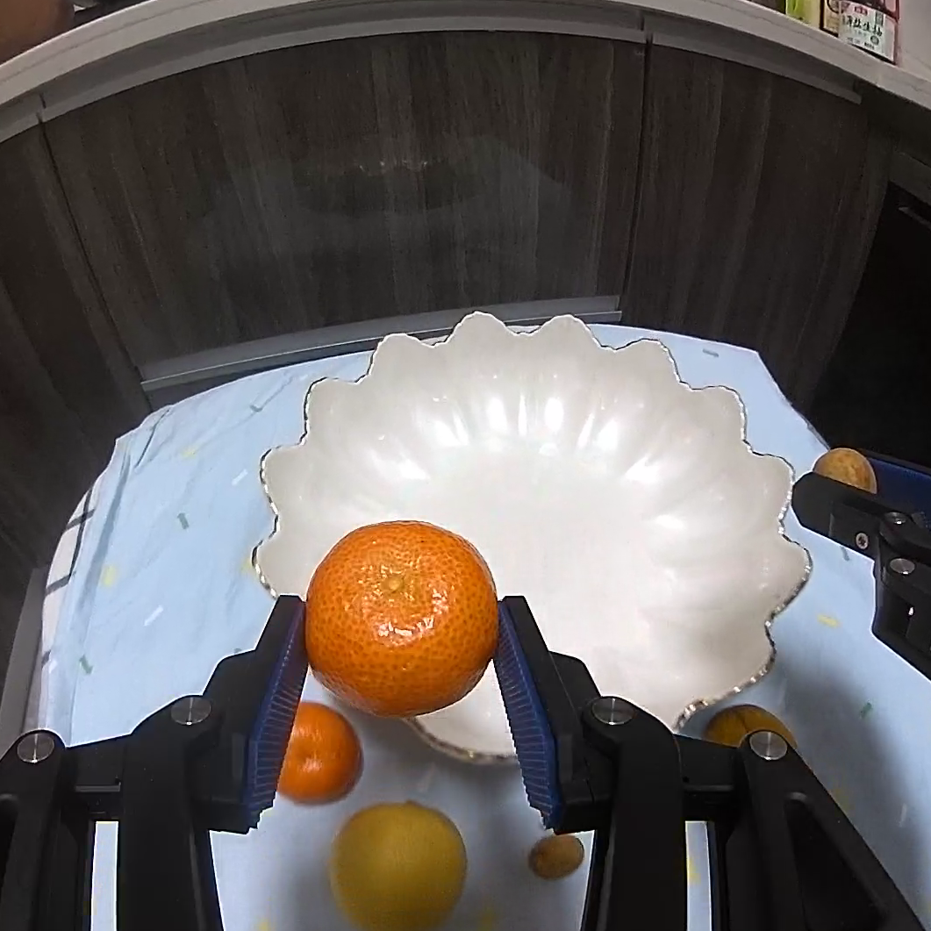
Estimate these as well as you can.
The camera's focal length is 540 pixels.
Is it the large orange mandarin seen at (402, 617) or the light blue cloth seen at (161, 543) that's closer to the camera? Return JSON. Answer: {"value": "large orange mandarin"}
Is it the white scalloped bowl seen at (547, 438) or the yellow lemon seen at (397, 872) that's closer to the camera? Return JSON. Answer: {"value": "yellow lemon"}
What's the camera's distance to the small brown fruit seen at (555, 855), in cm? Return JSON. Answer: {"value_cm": 17.9}
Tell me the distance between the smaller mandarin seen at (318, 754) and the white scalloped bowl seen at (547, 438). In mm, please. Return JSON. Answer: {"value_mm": 244}
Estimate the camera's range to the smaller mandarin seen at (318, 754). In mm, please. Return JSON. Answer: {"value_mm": 205}
